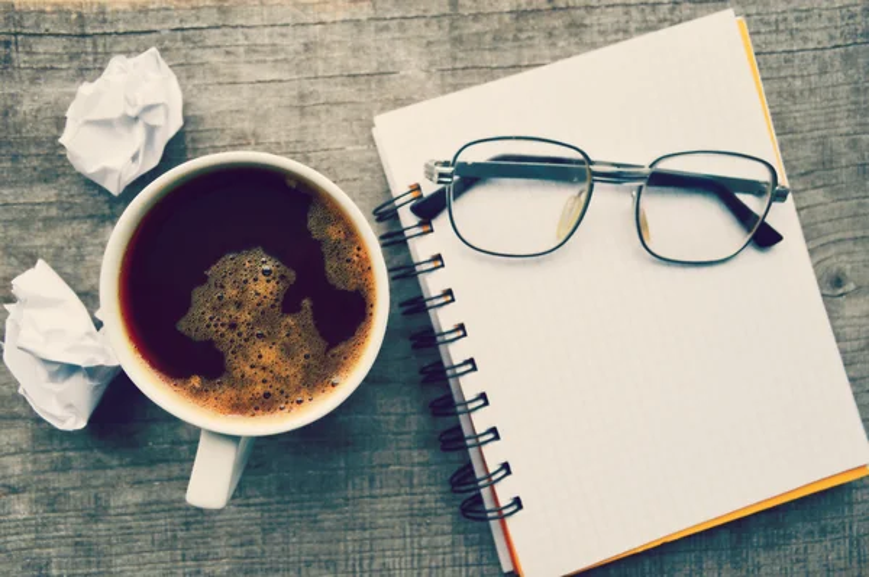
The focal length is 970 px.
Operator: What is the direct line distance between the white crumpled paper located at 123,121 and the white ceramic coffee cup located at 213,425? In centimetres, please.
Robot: Around 13.1 centimeters.
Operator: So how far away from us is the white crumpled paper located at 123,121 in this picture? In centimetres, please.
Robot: It's roughly 38.0 centimeters from the lens.
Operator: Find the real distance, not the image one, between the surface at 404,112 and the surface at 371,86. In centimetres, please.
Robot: Approximately 2.3 centimeters.
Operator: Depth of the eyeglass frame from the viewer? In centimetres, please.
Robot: 37.6 centimeters or so.
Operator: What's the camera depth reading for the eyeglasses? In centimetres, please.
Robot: 37.7 centimeters.
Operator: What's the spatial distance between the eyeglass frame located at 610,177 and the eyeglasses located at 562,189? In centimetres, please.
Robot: 1.9 centimeters
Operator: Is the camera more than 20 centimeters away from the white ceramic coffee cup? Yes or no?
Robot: yes
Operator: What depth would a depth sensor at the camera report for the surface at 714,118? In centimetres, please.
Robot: Roughly 38.2 centimeters from the viewpoint.
